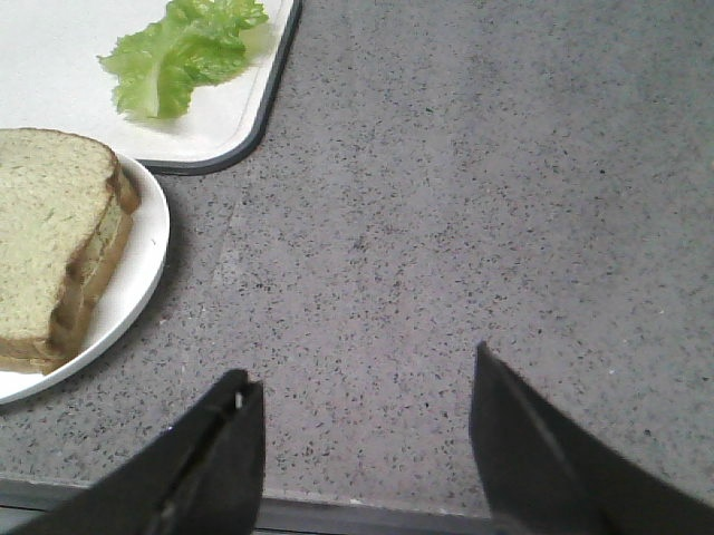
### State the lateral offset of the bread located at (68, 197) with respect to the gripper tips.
Left 0.164 m

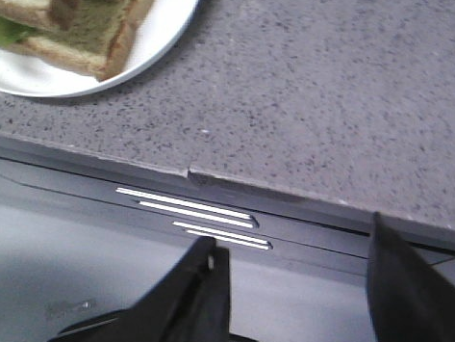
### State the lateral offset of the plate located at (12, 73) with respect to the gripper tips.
Left 0.181 m

